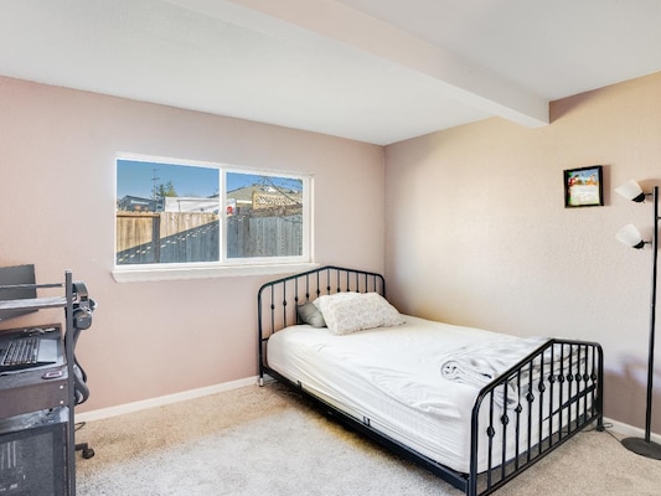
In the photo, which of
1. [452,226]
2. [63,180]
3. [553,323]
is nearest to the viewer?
[63,180]

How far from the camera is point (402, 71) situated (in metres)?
2.06

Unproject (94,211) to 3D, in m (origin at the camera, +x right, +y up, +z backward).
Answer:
(-1.68, 0.26, -2.72)

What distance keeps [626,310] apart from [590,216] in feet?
2.20

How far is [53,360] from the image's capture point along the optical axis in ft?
5.44

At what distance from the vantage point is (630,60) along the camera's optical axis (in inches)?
95.3

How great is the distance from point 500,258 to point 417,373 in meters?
1.61

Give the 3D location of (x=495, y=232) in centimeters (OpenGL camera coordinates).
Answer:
(139, 13, -342)

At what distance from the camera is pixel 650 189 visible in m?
2.63

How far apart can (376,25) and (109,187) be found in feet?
6.94

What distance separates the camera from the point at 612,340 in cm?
280

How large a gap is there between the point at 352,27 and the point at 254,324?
2518 millimetres

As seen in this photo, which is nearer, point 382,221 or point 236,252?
point 236,252

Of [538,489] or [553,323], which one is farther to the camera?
[553,323]

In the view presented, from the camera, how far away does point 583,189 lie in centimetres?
290

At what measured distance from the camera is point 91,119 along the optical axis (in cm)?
269

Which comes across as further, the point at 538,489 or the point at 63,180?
the point at 63,180

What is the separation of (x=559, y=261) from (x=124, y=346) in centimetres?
329

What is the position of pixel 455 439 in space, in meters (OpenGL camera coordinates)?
(0.58, -0.89, -1.86)

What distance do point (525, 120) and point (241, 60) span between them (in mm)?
2076

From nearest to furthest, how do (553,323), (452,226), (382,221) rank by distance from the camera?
(553,323) < (452,226) < (382,221)

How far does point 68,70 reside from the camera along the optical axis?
2.33 meters

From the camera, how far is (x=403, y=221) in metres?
4.20
